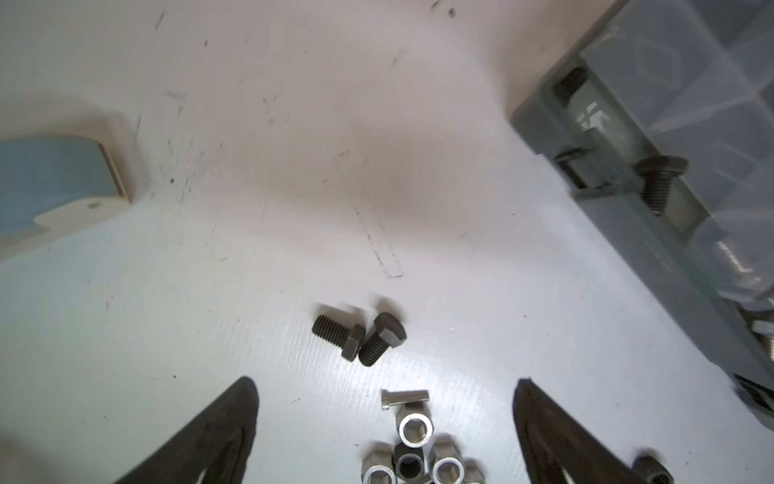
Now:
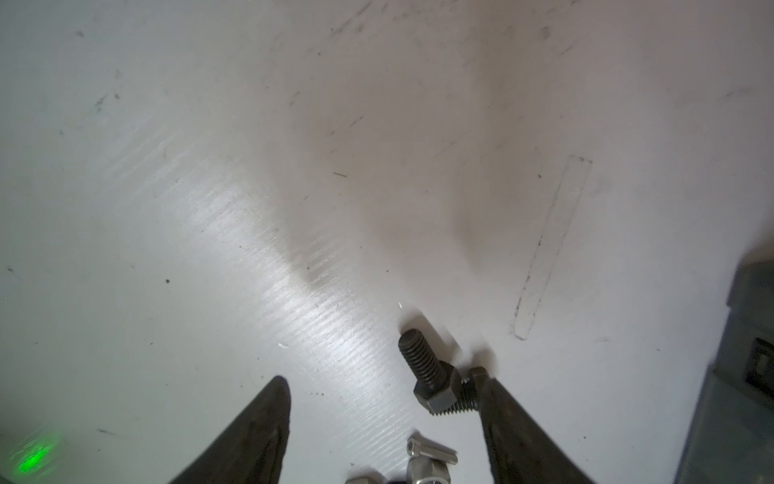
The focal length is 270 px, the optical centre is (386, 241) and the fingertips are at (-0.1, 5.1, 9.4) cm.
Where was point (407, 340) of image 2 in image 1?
[321, 327]
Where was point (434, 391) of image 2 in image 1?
[362, 348]
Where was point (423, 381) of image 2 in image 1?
[350, 346]
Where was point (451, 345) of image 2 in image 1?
[356, 311]
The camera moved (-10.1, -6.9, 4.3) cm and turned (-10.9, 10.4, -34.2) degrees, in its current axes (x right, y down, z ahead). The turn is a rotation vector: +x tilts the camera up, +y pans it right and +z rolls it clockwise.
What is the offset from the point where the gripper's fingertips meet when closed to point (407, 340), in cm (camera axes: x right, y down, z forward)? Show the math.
Same point in image 1: (321, 327)
Lens distortion: small
Corrected for the turn = (321, 327) rotated by (10.9, -10.4, 34.2) degrees = (247, 212)
Parallax in x = 247 - 407 = -160 px
Pixels from centre = 247 - 386 = -139 px
Depth = (focal length * move right - pixels from centre * move ahead) / parallax = (270 * (-10.1) - (-139) * 4.3) / (-160) = (-2727 - (-597.7)) / (-160) = -2129.3 / (-160) = 13.3 cm
Right of the camera ~ 1.0 cm
Down from the camera ~ 4.5 cm
From the fingertips = (right, down, depth) - fingertips = (1.0, 4.5, 13.3) - (-0.1, 5.1, 9.4) = (1.1, -0.6, 3.9) cm
Between the fingers? no
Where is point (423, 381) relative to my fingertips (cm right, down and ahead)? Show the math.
Same point in image 1: (350, 346)
Lens distortion: small
Corrected for the turn = (350, 346) rotated by (10.9, -10.4, 34.2) degrees = (264, 245)
Parallax in x = 264 - 423 = -159 px
Pixels from centre = 264 - 386 = -122 px
Depth = (focal length * move right - pixels from centre * move ahead) / parallax = (270 * (-10.1) - (-122) * 4.3) / (-159) = (-2727 - (-524.6)) / (-159) = -2202.4 / (-159) = 13.9 cm
Right of the camera ~ 1.9 cm
Down from the camera ~ 6.7 cm
From the fingertips = (right, down, depth) - fingertips = (1.9, 6.7, 13.9) - (-0.1, 5.1, 9.4) = (2.0, 1.6, 4.5) cm
Between the fingers? no
